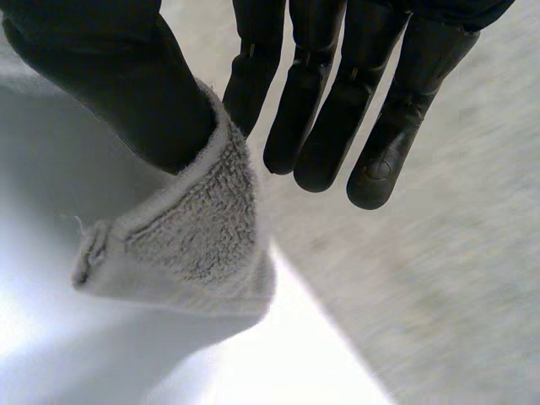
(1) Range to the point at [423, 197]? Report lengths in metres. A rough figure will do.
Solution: Looks like 0.44 metres.
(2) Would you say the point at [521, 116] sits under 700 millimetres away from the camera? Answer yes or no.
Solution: yes
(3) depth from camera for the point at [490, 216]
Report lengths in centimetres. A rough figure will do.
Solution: The point at [490, 216] sits about 43 centimetres away.
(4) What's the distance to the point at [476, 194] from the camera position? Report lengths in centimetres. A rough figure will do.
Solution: Maybe 43 centimetres.
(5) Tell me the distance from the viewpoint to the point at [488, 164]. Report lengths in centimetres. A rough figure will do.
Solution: About 42 centimetres from the camera.
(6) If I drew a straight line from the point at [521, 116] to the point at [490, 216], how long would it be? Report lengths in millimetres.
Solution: Around 130 millimetres, point to point.
